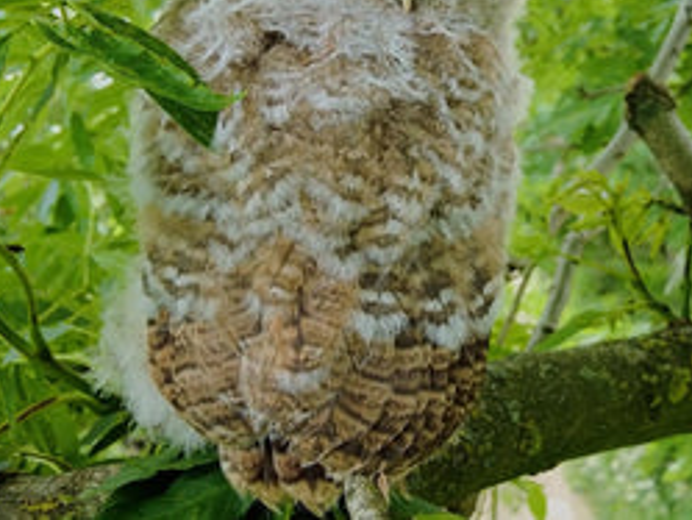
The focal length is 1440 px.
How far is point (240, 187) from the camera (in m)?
0.58
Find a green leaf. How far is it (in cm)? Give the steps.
Position in the image: (143, 68)
Endpoints: (37, 20), (215, 115)
Span in pixels = sqrt((215 - 37)^2 + (115 - 20)^2) = 202 px
Physical span: about 6.7 cm
Depth = focal length * physical span / span in pixels = 1440 * 6.7 / 202 = 47.8 cm
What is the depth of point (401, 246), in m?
0.58
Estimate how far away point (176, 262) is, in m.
0.58
